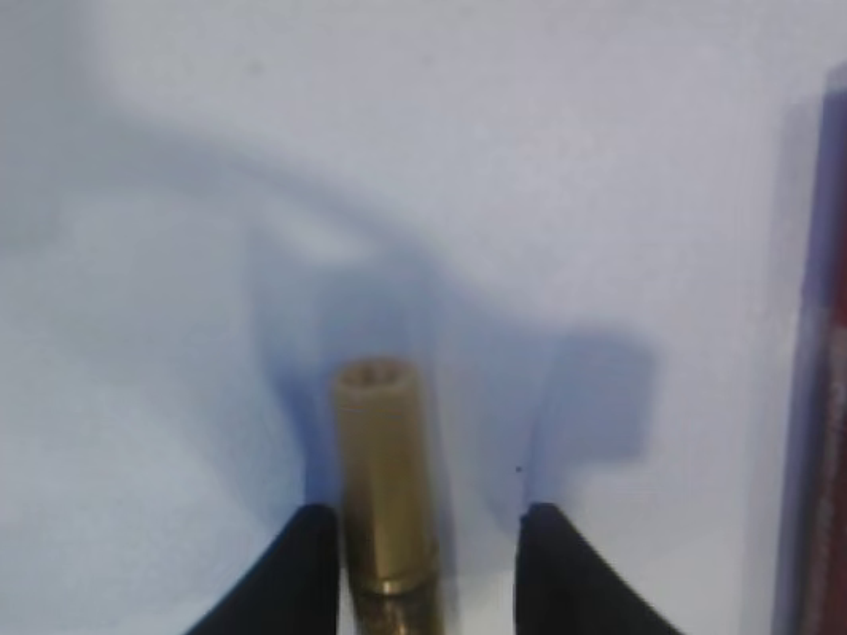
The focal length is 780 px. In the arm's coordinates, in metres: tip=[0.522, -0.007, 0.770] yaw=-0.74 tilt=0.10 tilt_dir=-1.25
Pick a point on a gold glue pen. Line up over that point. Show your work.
Gold glue pen: pixel (386, 540)
Where the gripper would land: (429, 561)
Error right in the image ≈ -0.007 m
Error up in the image ≈ 0.007 m
Image right, in the arm's axes = (cos(yaw), sin(yaw)) = (cos(-0.74), sin(-0.74)) = (0.738, -0.674)
Image up, in the arm's axes = (-sin(yaw), cos(yaw)) = (0.674, 0.738)
Move = error right × image right + error up × image up = -0.007 × (0.738, -0.674) + 0.007 × (0.674, 0.738) = (0.000, 0.010) m
Target = tip + move = (0.522, -0.007) + (0.000, 0.010) = (0.522, 0.003) m
Length of the move = √(0.000² + 0.010²) = 0.010 m
Already lined up (within 0.02 m)? 0.010 < 0.02, so yes
